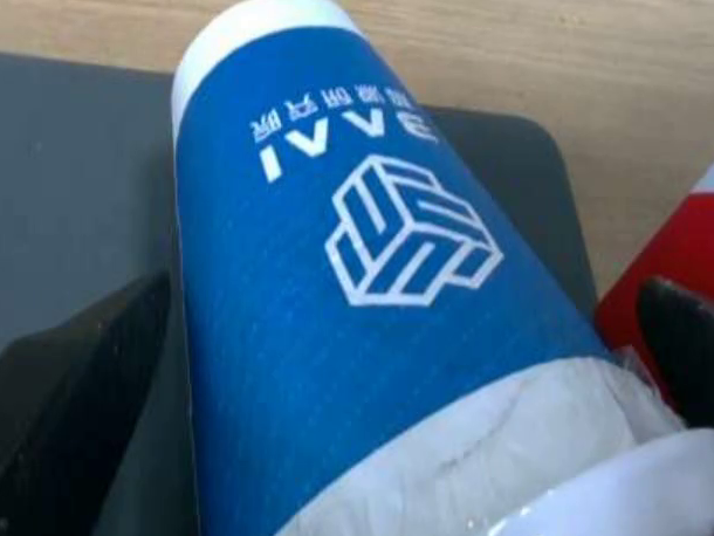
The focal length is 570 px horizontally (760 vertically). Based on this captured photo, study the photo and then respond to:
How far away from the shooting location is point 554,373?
0.070m

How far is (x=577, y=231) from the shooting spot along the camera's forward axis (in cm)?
19.3

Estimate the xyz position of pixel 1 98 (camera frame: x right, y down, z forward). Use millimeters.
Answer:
(-108, -39, 172)

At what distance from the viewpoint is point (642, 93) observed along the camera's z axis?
23.5 centimetres

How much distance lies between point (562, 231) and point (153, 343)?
0.137 m

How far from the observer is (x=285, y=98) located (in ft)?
0.353

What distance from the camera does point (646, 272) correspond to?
15.5 cm

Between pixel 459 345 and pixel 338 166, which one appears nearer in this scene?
pixel 459 345

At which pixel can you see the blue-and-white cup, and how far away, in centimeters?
(375, 309), 7.8 centimeters

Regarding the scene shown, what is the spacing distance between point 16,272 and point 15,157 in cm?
3.0

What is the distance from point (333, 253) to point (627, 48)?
213mm

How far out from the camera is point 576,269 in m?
0.186

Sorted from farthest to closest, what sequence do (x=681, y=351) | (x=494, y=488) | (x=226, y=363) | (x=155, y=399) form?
(x=155, y=399), (x=681, y=351), (x=226, y=363), (x=494, y=488)

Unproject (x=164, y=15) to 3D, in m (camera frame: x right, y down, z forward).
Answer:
(-0.069, -0.068, 0.202)

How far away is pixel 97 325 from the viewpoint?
0.095 meters

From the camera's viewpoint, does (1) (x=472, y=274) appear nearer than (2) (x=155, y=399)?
Yes

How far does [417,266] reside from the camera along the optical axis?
0.082 meters

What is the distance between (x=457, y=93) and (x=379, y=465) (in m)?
0.164
